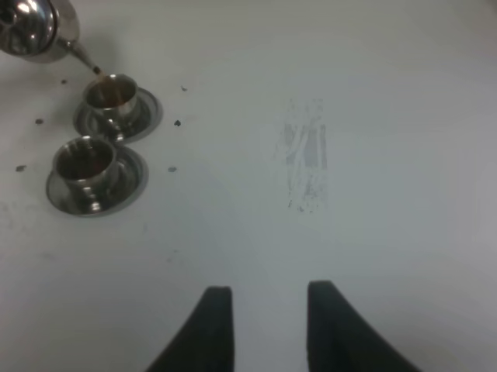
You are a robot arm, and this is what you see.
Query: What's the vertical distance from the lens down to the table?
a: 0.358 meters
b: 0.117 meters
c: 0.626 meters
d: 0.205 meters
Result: a
